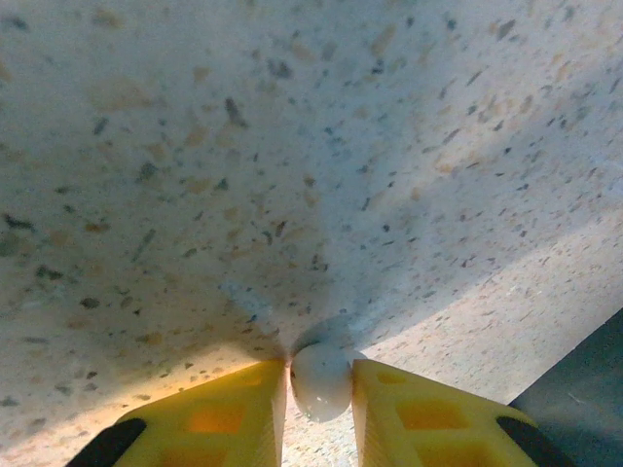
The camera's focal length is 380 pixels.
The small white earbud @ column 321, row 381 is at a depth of 8.5 centimetres.
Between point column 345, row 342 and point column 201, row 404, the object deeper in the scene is point column 345, row 342.
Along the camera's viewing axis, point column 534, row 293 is 15.6 centimetres out.
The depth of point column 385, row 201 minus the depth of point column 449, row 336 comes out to -6.8 centimetres.
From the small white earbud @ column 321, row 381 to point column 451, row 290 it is 5.0 centimetres.
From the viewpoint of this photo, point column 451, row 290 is 11.2 centimetres away.
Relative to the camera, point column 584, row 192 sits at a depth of 11.3 centimetres.
